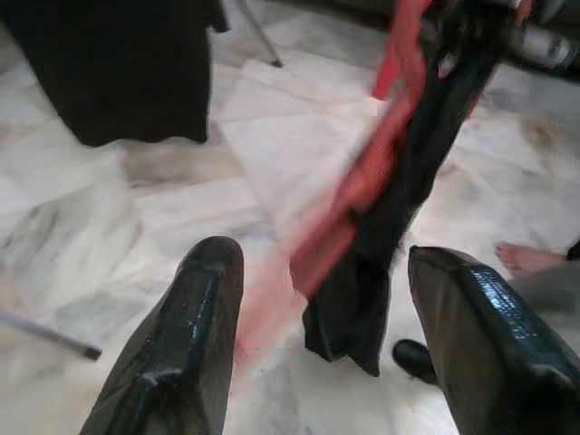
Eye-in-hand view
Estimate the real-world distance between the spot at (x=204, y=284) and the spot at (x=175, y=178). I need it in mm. 1027 millimetres
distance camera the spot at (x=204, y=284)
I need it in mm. 70 millimetres
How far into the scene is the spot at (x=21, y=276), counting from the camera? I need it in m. 0.879 metres
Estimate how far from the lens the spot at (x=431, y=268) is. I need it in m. 0.089 metres
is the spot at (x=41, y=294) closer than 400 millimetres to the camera no
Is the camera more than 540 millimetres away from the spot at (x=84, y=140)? yes
